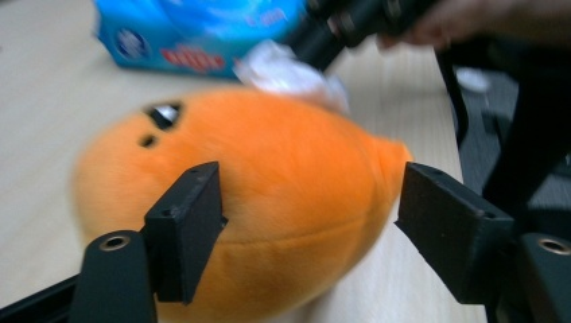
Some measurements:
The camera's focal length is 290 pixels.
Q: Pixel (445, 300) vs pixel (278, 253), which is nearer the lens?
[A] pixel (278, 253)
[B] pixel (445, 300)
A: A
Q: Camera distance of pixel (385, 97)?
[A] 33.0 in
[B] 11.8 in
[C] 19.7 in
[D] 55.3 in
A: B
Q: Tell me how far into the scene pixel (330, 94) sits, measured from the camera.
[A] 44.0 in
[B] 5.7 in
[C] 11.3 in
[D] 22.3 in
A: B
